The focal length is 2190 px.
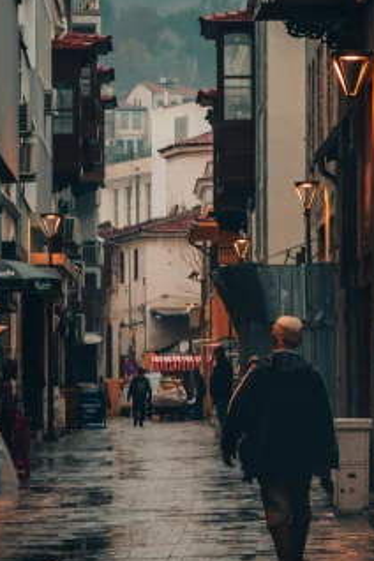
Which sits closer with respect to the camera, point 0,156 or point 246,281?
point 0,156

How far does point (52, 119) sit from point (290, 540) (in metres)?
48.9

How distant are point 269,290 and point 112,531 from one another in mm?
14781

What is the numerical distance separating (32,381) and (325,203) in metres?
16.1

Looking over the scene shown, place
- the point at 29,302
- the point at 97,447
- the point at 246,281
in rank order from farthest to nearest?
the point at 29,302 > the point at 97,447 > the point at 246,281

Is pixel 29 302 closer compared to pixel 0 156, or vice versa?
pixel 0 156

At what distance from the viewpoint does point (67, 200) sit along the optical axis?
73.3 m

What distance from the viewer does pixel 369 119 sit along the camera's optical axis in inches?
1112

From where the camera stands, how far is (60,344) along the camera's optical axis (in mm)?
73642

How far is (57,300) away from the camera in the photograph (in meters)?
62.6

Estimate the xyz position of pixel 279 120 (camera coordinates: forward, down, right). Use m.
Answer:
(54.87, -4.01, 2.33)

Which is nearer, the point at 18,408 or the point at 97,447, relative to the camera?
the point at 18,408

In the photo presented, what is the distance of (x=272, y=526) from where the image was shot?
48.8ft

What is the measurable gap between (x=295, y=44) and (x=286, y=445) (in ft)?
132

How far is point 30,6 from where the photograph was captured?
51154mm

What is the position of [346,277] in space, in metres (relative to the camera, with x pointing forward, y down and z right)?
(30.72, -0.04, 2.24)

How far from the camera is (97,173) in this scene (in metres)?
74.6

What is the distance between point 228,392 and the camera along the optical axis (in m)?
50.9

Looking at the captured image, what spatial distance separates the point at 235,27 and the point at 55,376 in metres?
13.0

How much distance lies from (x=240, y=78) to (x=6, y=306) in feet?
70.4

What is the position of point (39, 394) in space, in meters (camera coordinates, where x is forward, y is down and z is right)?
(54.10, 2.80, -3.62)

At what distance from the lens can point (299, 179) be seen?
5355cm

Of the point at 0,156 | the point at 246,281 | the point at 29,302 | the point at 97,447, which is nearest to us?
the point at 0,156
